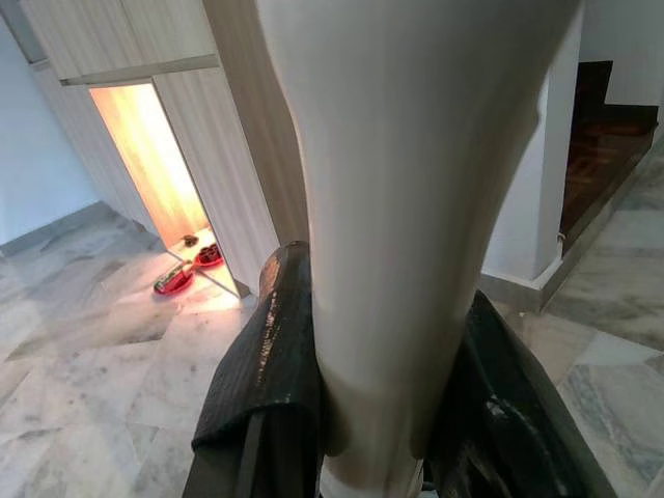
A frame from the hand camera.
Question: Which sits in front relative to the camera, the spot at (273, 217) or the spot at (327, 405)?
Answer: the spot at (327, 405)

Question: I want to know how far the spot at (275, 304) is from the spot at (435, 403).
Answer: about 29 millimetres

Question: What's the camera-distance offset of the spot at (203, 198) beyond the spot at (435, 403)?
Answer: about 1204 millimetres

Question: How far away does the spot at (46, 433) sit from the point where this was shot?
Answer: about 1147 millimetres

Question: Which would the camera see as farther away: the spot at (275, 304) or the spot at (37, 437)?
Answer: the spot at (37, 437)

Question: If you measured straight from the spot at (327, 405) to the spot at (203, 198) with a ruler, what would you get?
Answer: about 1279 millimetres

